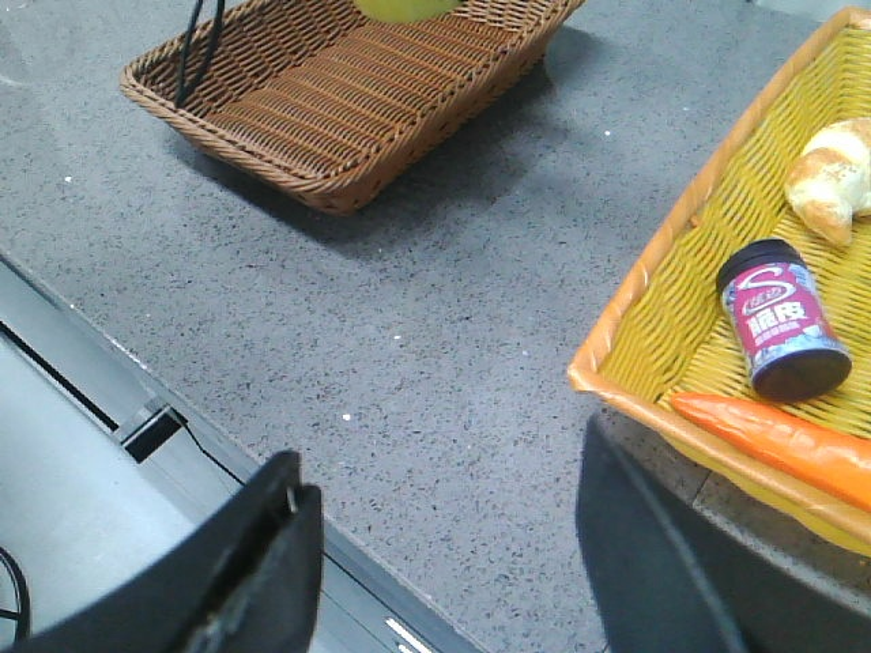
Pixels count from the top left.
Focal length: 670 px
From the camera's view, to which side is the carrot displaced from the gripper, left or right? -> Right
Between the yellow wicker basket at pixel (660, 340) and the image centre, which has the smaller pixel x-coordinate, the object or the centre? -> The centre
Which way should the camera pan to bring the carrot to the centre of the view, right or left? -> Right
